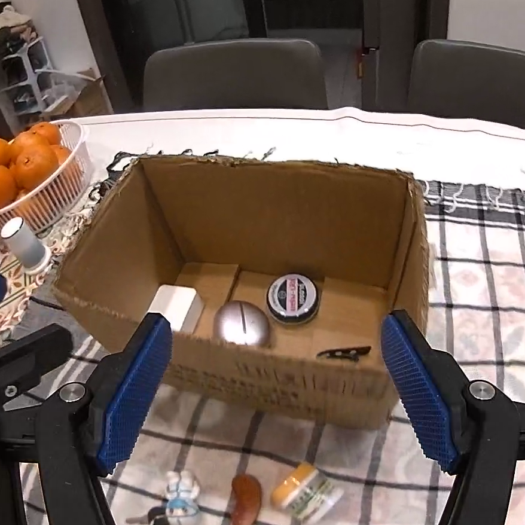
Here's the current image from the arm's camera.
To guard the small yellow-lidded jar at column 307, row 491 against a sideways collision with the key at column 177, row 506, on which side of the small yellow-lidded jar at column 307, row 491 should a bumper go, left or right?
left
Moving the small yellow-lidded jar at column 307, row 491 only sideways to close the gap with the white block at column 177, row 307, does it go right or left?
left
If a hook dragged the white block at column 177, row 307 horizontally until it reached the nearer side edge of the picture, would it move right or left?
left
